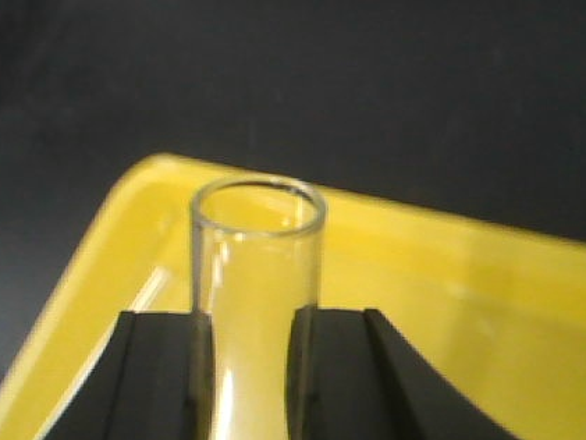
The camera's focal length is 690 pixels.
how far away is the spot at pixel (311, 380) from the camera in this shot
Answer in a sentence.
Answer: The spot at pixel (311, 380) appears at a camera distance of 0.099 m.
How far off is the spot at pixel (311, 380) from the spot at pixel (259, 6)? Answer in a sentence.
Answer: The straight-line distance between the spot at pixel (259, 6) and the spot at pixel (311, 380) is 0.414 m.
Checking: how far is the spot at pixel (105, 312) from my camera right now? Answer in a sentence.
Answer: The distance from the camera to the spot at pixel (105, 312) is 0.407 m.
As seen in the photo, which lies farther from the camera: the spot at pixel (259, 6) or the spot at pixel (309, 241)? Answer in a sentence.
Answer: Looking at the spot at pixel (259, 6) and the spot at pixel (309, 241), the one further back is the spot at pixel (259, 6).
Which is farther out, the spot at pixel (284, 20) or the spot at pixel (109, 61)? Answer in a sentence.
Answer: Between the spot at pixel (109, 61) and the spot at pixel (284, 20), the one that lies farther from the camera is the spot at pixel (109, 61).
